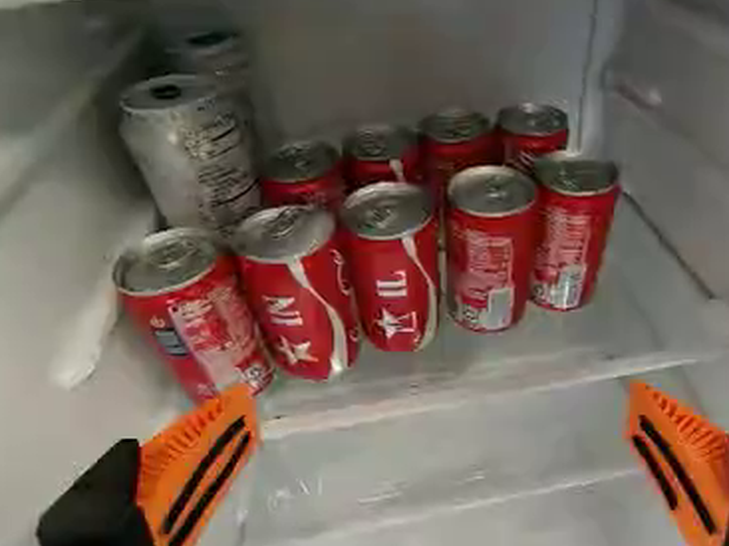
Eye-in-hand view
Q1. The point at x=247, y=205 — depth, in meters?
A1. Roughly 0.329 m

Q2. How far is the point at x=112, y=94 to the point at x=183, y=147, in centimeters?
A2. Roughly 7.3 cm

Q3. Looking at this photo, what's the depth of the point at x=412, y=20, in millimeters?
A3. Roughly 412 mm

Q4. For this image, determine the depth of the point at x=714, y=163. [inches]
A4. Roughly 11.8 in

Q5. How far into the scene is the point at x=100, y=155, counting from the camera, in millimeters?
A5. Roughly 302 mm

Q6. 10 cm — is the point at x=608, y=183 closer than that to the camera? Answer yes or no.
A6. No

